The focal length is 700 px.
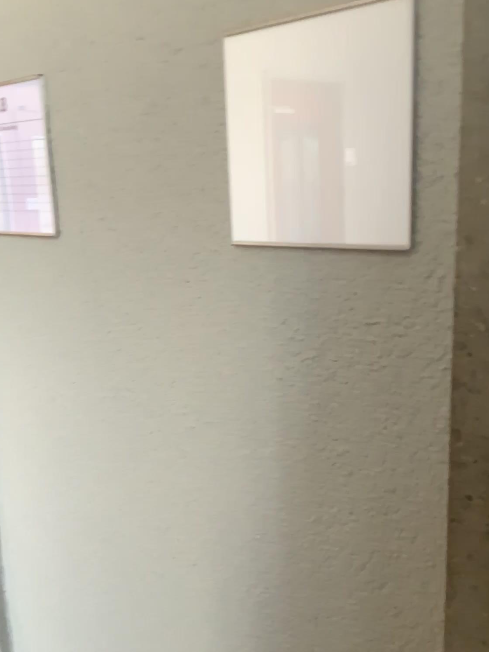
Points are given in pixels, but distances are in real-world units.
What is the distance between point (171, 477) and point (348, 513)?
0.89 ft

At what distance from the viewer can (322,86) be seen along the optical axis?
65 centimetres

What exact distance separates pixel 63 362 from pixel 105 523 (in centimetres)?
25

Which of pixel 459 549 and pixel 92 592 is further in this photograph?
pixel 92 592

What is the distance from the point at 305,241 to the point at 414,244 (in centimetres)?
11

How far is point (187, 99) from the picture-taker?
77cm

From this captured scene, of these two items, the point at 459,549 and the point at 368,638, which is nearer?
the point at 459,549

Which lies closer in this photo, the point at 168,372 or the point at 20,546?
the point at 168,372

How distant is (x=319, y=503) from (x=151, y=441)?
0.27 m

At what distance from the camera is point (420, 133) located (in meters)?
0.60

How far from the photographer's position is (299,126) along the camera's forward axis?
26.6 inches

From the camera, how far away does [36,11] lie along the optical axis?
914 mm

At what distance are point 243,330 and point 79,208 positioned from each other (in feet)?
1.04

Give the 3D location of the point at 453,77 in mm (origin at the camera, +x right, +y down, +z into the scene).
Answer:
(164, -195, 552)

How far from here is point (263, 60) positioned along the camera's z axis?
69 cm

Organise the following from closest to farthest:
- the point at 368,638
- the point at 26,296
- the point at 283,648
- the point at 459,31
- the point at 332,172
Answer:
the point at 459,31, the point at 332,172, the point at 368,638, the point at 283,648, the point at 26,296

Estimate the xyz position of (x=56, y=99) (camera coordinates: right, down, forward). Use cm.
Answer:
(-25, -30, 92)

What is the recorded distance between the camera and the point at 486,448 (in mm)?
571

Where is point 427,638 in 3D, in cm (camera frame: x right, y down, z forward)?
(18, 31, 69)

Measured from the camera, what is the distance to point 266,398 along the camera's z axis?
0.77 m

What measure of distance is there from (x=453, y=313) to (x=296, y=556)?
1.19ft

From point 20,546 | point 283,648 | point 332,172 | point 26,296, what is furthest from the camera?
point 20,546

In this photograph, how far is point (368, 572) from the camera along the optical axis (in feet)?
2.37
